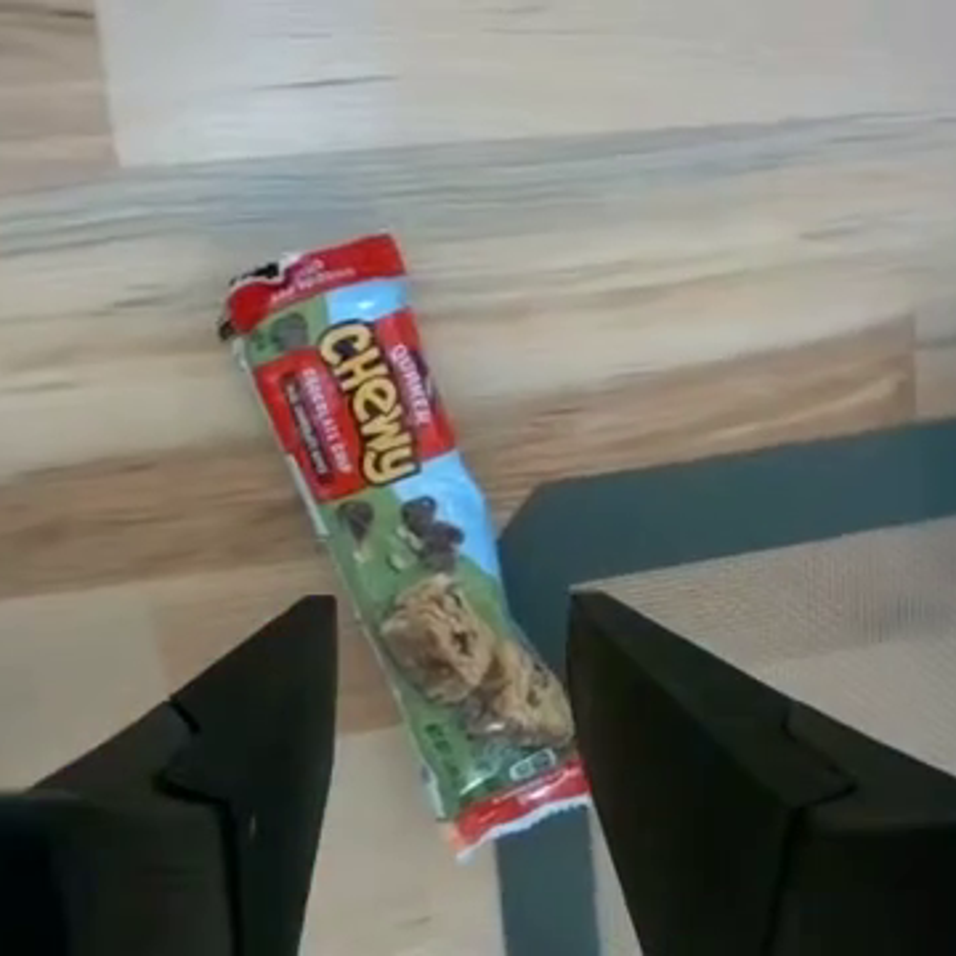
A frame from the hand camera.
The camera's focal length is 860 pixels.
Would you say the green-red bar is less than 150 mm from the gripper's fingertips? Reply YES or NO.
YES.
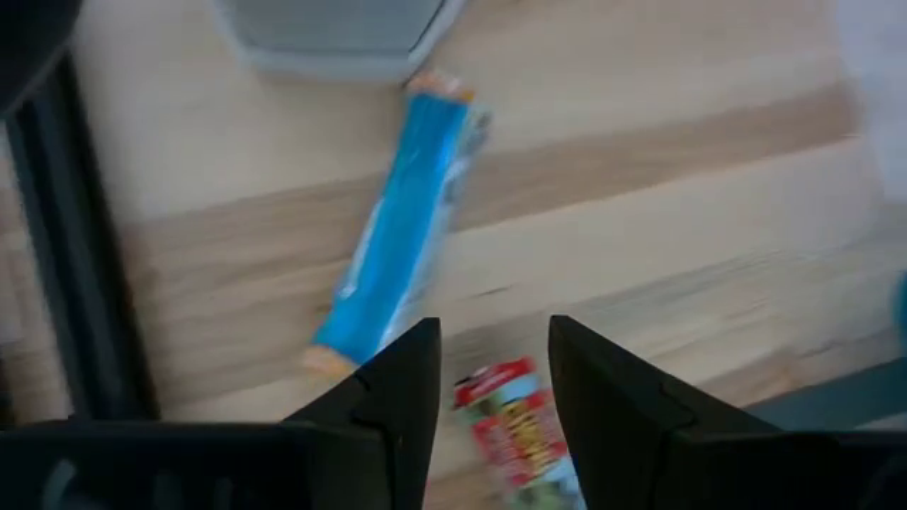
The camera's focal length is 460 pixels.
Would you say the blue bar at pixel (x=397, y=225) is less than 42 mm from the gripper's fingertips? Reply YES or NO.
NO.
